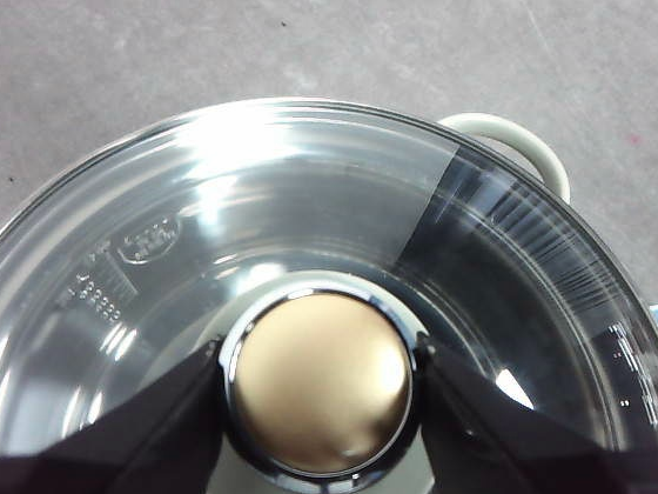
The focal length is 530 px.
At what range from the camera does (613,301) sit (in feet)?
0.618

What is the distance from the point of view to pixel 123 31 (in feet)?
1.310

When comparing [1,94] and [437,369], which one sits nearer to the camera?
[437,369]

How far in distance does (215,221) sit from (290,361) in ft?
0.416

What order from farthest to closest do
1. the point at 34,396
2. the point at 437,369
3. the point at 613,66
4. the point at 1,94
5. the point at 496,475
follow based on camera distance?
the point at 613,66, the point at 1,94, the point at 34,396, the point at 437,369, the point at 496,475

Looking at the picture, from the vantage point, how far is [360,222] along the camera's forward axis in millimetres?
235

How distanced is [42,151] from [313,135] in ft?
0.754

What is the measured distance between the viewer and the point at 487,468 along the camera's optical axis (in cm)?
8.4

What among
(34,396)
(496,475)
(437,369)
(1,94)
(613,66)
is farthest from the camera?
(613,66)

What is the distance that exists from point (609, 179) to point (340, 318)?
12.94 inches

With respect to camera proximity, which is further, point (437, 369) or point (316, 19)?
point (316, 19)

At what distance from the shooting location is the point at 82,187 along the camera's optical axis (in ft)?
0.627

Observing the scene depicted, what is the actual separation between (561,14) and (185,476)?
1.507ft

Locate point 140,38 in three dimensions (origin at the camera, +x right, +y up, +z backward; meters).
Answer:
(-0.141, 0.156, -0.398)

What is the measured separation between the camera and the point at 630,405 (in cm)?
18.0

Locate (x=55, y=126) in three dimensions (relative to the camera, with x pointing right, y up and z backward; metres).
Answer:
(-0.185, 0.082, -0.361)

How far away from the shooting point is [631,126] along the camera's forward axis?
39.2 cm

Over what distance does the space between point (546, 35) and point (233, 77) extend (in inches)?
9.70

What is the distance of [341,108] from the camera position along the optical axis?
21.4 cm

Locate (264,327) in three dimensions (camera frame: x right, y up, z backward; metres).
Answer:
(-0.013, -0.017, -0.111)

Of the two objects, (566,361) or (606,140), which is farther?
(606,140)

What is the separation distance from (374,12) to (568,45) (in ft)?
0.502

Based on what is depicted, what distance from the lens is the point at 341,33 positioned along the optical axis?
411 mm
